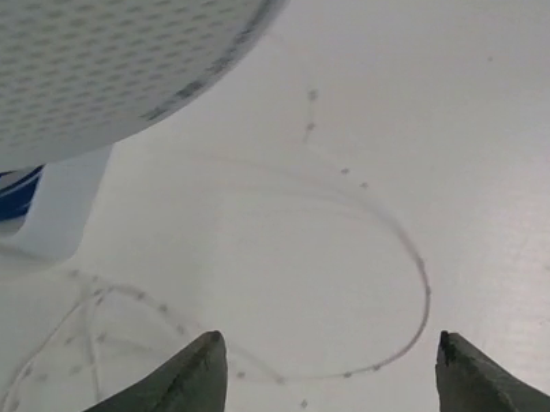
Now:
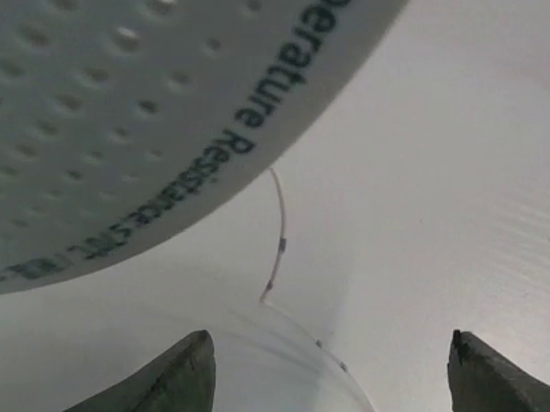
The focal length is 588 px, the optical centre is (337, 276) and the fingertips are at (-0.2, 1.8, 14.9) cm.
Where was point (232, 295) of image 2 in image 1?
[281, 139]
